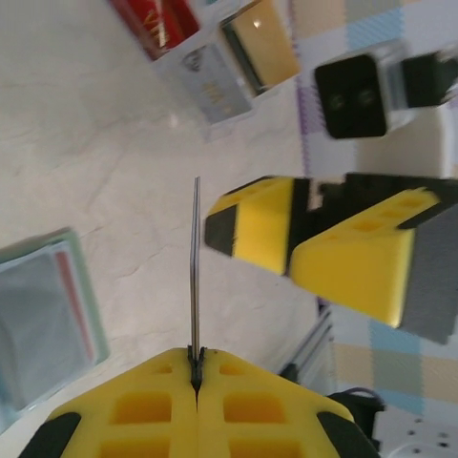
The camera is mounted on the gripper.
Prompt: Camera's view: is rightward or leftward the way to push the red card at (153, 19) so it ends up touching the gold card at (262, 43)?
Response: rightward

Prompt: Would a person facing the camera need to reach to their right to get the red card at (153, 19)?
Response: yes

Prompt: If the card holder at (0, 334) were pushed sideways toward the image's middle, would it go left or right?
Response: right

